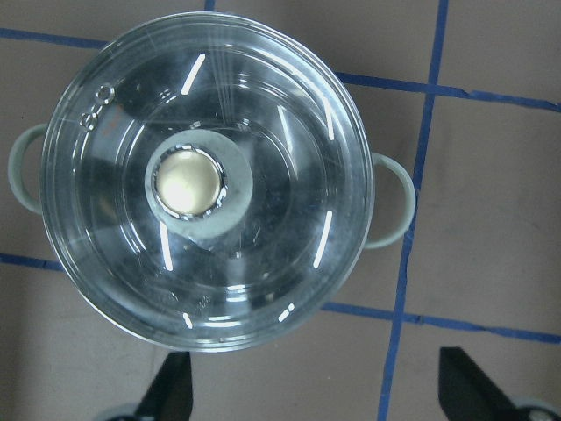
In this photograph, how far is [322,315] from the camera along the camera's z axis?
16.81 inches

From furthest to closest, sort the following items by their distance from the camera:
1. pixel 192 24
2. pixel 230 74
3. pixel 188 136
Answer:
1. pixel 230 74
2. pixel 192 24
3. pixel 188 136

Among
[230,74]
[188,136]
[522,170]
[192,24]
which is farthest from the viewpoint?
[522,170]

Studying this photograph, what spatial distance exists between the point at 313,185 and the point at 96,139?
17.0 centimetres

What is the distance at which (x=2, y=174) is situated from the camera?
1.417ft

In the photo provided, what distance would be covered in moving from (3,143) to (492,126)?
516 millimetres

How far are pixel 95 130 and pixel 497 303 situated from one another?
414 millimetres

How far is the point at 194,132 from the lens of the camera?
0.823 feet

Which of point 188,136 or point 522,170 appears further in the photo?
point 522,170

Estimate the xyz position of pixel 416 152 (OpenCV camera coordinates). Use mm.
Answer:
(141, -62, 424)

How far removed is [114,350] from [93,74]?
0.284 meters

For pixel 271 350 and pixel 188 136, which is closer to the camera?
pixel 188 136

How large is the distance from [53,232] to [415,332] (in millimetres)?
350

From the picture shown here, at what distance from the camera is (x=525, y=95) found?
1.382 feet

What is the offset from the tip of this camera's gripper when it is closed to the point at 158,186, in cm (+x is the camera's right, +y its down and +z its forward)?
(-8.3, -7.2, 7.3)

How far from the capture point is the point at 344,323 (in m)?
0.426

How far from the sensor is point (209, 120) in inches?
13.16

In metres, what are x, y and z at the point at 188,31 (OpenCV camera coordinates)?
(-0.068, -0.133, 0.298)

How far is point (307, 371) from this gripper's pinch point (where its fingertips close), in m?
0.289

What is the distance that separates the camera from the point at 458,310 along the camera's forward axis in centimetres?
42.4

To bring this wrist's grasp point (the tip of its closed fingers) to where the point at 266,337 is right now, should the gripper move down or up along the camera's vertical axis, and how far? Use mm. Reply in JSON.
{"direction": "down", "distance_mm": 31}

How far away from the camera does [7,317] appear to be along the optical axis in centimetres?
43.1

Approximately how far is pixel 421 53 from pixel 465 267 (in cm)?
22.8

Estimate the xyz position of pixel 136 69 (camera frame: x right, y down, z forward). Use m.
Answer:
(-0.108, -0.106, 0.303)

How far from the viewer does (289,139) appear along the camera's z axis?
1.085 feet

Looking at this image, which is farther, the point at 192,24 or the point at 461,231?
the point at 461,231

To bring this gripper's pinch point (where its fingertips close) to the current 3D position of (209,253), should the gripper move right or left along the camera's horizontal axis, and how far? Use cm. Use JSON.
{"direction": "left", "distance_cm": 7.1}
